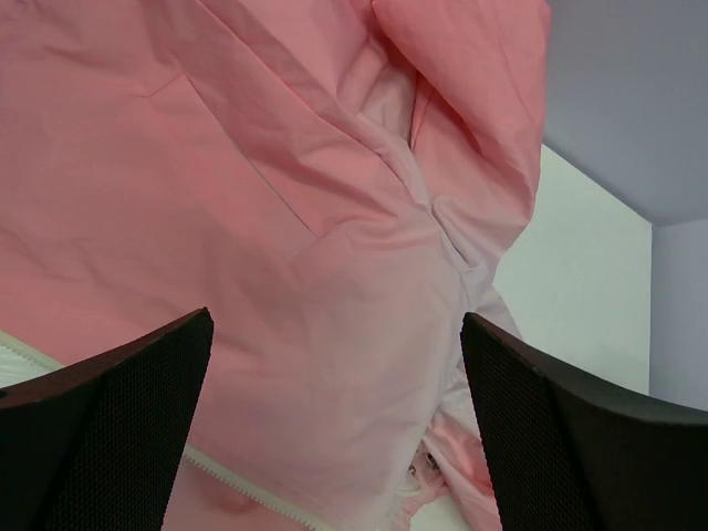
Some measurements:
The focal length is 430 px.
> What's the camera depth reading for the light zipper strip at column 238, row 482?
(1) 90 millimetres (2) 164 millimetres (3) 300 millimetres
3
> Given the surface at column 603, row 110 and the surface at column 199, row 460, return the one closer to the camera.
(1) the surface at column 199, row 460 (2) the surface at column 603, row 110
1
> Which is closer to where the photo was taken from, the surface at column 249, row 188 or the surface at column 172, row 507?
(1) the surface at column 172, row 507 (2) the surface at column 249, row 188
1
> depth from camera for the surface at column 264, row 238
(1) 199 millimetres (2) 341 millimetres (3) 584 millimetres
2
